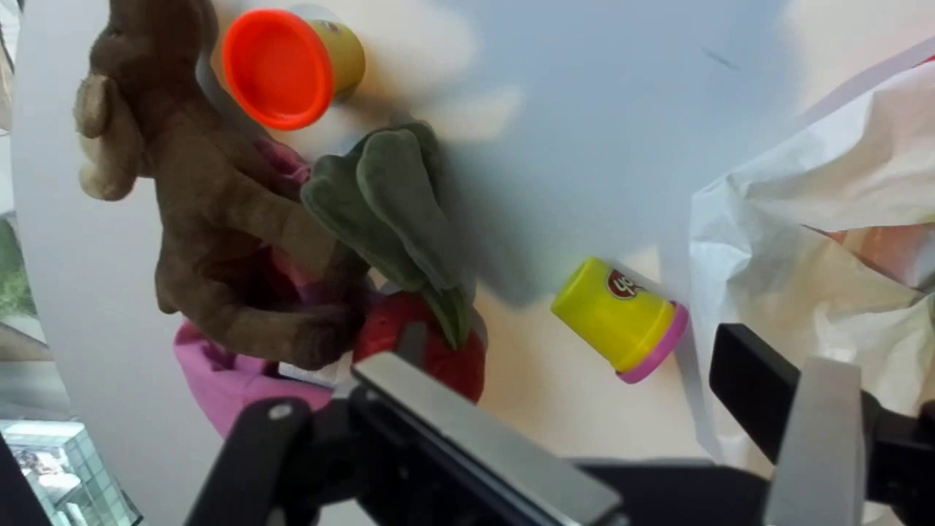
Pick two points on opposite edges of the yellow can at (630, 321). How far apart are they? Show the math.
Actual size ≈ 6.1 cm
Endpoints: (575, 269), (666, 356)
Size in pixels = √((666 − 575)² + (356 − 269)²) = 126 px
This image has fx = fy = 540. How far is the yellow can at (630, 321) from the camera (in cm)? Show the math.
Depth = focal length × actual size ÷ size in pixels = 540 × 6.1 ÷ 126 = 26.1 cm
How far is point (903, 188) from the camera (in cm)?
22.0
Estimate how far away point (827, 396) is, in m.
0.107
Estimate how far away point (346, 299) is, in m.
0.324
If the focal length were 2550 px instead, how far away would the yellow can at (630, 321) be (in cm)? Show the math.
Depth = focal length × actual size ÷ size in pixels = 2550 × 6.1 ÷ 126 = 123.5 cm
